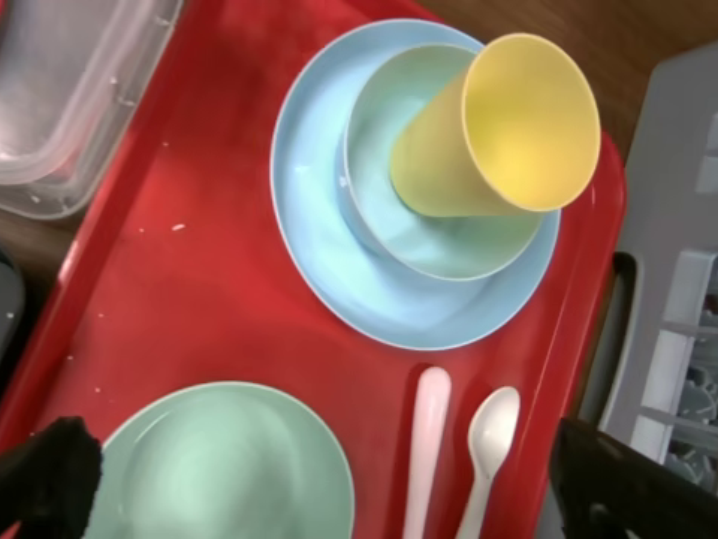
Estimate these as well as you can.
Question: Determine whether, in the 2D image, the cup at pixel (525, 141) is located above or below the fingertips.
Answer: above

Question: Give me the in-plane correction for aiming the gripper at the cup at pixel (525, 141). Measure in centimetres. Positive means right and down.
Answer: 9.4, -2.7

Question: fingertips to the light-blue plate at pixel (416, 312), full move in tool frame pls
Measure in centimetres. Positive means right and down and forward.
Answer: 5.4, 7.4, 17.3

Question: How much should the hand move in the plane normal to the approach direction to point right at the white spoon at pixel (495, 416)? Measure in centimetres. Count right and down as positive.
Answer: 10.5, 13.8

